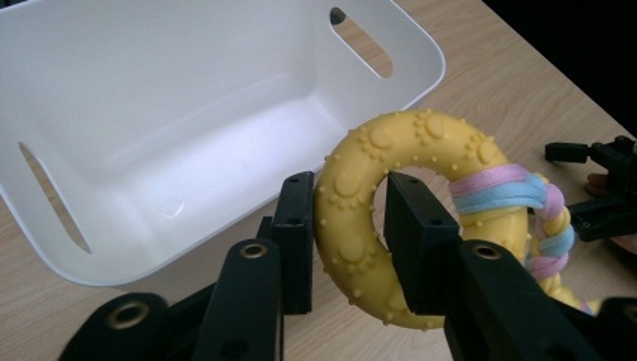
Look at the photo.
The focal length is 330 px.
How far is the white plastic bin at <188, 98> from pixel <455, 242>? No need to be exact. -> Roughly 30 centimetres.
